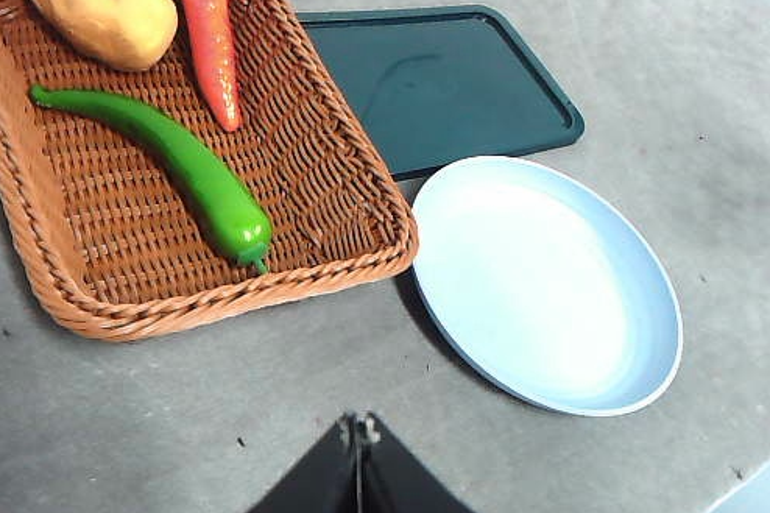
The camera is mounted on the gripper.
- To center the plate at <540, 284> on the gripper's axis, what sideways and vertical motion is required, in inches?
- Right 4.8 inches and down 3.5 inches.
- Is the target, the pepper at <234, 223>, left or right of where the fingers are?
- Left.
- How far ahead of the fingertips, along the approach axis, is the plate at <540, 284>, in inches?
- 13.0 inches.
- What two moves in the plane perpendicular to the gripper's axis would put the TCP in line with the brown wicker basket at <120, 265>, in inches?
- Left 4.8 inches and down 1.6 inches.
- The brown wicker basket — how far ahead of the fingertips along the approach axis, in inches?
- 9.0 inches.
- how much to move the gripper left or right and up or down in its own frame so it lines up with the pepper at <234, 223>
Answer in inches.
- Left 2.5 inches and down 0.8 inches.
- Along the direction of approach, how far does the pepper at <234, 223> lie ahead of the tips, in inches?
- 9.4 inches.
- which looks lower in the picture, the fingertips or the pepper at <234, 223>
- The fingertips.
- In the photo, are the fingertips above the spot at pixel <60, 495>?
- Yes.
